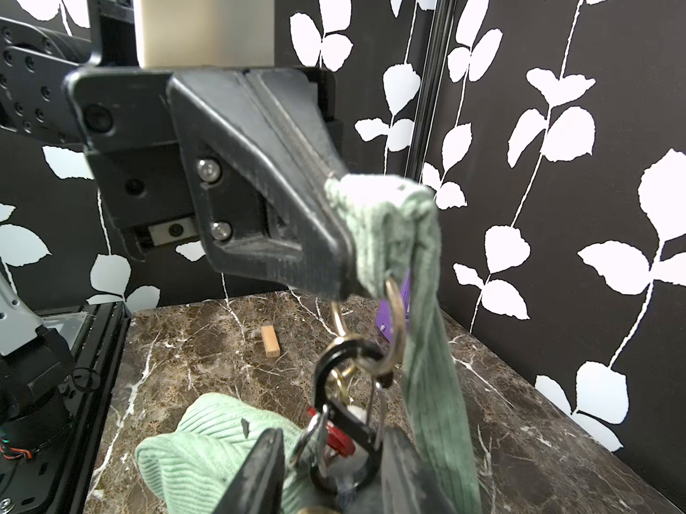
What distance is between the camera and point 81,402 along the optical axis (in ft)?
1.36

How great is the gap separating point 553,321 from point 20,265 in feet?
3.28

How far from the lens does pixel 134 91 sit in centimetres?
8.4

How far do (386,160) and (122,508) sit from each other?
30.44 inches

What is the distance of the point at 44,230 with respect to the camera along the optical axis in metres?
0.55

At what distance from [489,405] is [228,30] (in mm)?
588

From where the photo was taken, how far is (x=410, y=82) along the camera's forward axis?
2.377 feet

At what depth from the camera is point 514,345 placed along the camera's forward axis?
606 millimetres

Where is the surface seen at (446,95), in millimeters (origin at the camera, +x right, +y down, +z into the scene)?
(237, -345, 711)

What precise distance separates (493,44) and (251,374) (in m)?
0.73

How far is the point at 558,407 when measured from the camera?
53.7 centimetres

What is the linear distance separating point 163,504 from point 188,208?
39.0 centimetres

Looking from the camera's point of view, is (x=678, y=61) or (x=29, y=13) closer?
(x=678, y=61)

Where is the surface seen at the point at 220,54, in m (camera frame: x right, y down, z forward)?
(-0.043, -0.066, 0.104)

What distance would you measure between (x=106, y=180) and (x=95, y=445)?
0.47 meters

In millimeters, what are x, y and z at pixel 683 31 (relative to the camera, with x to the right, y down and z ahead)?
(402, -249, 383)

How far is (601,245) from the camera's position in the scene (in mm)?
468

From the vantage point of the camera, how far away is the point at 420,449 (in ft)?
0.27

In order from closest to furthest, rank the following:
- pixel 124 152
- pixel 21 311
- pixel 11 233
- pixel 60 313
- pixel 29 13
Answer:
pixel 124 152
pixel 21 311
pixel 29 13
pixel 11 233
pixel 60 313

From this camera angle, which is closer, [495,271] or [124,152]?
[124,152]

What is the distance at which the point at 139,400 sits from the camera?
0.44 m

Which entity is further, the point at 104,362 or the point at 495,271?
the point at 495,271

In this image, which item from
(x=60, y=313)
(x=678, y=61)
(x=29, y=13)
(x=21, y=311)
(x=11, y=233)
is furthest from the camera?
(x=60, y=313)
